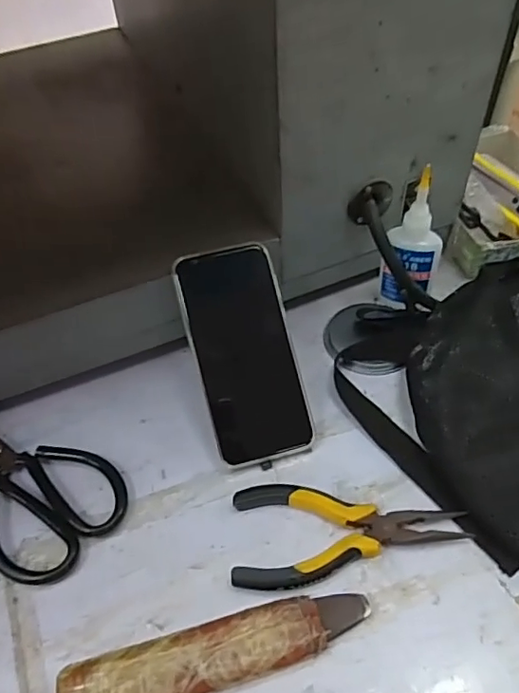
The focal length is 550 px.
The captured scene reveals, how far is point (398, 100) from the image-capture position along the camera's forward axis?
0.414 meters

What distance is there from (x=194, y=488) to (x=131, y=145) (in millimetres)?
389

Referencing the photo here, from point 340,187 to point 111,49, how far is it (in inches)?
18.32

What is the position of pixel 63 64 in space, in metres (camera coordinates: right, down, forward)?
(-0.250, -0.358, 0.722)

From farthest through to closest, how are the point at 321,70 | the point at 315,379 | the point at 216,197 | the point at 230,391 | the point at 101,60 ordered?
the point at 101,60, the point at 216,197, the point at 315,379, the point at 230,391, the point at 321,70

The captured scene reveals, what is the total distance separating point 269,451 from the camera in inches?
16.15

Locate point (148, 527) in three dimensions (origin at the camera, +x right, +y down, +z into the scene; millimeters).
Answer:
(-80, 130, 387)

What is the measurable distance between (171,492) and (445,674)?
0.215 meters

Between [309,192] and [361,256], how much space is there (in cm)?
9.7

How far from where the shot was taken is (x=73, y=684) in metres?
0.309

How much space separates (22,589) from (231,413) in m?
0.187

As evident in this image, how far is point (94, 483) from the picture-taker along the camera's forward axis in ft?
1.350

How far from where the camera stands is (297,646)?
0.315 meters

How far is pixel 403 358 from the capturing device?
449mm

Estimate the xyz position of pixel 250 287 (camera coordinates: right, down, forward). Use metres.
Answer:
(-0.007, -0.045, 0.425)

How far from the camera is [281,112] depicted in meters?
0.377

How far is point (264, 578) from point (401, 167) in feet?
1.094

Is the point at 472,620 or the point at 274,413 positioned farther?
the point at 274,413

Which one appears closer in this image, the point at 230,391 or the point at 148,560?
the point at 148,560

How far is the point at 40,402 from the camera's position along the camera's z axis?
0.483 meters

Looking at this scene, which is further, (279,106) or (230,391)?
(230,391)

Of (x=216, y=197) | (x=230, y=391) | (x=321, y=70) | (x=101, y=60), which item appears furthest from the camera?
(x=101, y=60)

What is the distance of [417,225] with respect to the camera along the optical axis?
1.501 ft
